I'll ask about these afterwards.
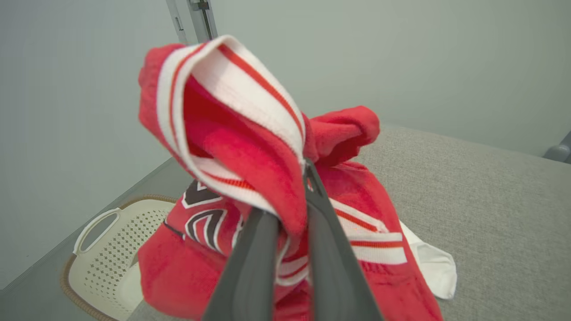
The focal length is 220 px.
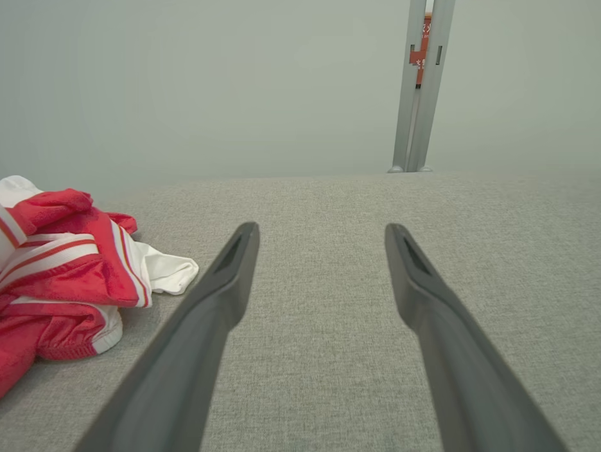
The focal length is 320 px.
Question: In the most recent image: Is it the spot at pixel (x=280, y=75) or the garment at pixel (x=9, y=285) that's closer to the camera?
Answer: Checking the spot at pixel (x=280, y=75) against the garment at pixel (x=9, y=285), the one with less depth is the garment at pixel (x=9, y=285).

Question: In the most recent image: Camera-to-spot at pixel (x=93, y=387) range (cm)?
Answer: Looking through the camera, the spot at pixel (x=93, y=387) is about 20.3 centimeters away.

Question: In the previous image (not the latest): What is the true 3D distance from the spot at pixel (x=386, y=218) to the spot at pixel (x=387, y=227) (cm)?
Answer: A straight line from the spot at pixel (x=386, y=218) to the spot at pixel (x=387, y=227) would be 0.6 centimeters long.

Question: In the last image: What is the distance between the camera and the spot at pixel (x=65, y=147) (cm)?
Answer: The spot at pixel (x=65, y=147) sits 71.9 centimeters from the camera.

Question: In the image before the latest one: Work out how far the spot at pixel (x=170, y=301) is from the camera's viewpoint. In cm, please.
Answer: The z-distance from the camera to the spot at pixel (x=170, y=301) is 13.1 centimeters.

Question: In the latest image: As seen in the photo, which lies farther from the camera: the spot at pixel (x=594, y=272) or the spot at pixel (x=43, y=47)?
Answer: Out of the spot at pixel (x=594, y=272) and the spot at pixel (x=43, y=47), the one further from the camera is the spot at pixel (x=43, y=47).

